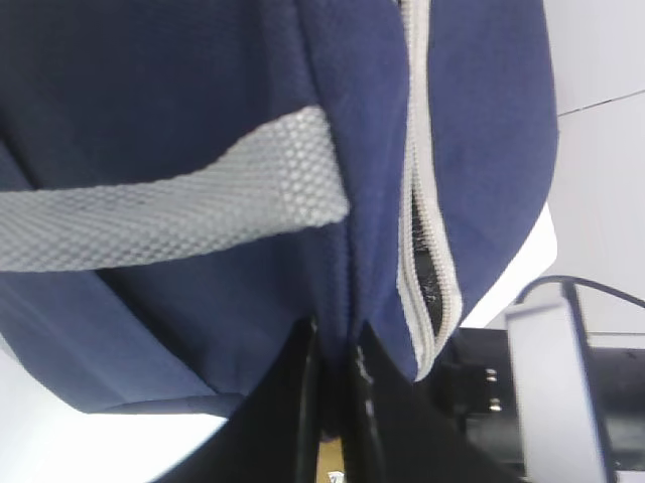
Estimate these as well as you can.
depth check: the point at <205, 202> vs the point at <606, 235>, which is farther the point at <606, 235>
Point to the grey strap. <171, 205>
